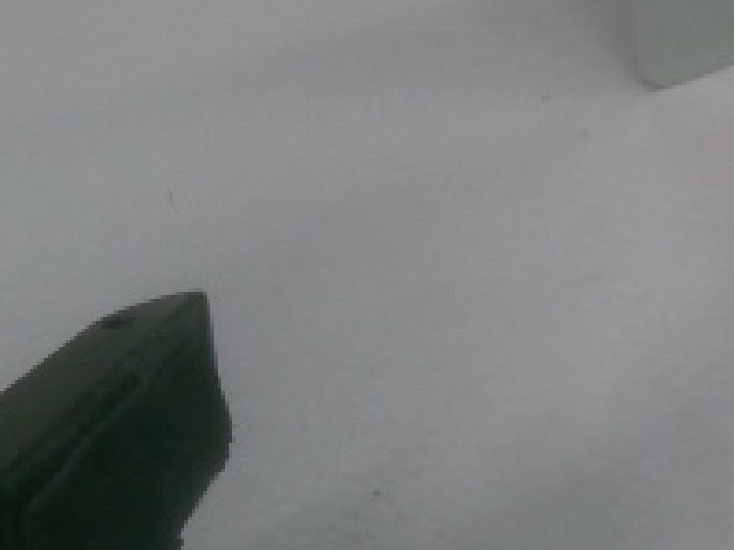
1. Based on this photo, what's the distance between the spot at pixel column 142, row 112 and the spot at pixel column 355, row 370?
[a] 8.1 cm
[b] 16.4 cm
a
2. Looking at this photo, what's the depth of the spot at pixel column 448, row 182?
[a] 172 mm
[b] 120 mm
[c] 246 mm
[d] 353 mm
a
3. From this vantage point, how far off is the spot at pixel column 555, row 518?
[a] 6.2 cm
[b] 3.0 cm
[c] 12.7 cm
c
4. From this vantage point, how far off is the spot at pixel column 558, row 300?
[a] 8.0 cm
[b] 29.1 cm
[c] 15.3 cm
c
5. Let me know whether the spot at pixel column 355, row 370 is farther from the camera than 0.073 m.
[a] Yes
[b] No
a
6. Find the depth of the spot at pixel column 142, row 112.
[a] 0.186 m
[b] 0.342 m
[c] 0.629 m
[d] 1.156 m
a
